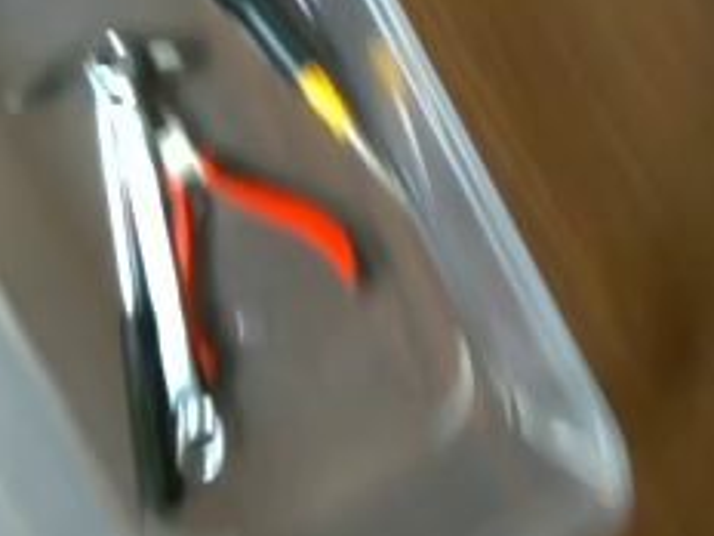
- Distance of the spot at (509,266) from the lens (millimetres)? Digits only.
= 390
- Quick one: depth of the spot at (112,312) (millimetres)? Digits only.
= 399
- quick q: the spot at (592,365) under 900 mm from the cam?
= Yes
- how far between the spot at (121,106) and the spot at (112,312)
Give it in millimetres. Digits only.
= 81
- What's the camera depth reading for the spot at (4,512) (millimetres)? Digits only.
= 399
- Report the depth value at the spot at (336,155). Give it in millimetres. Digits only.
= 402
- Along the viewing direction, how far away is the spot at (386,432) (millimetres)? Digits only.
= 418
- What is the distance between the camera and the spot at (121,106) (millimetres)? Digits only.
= 383
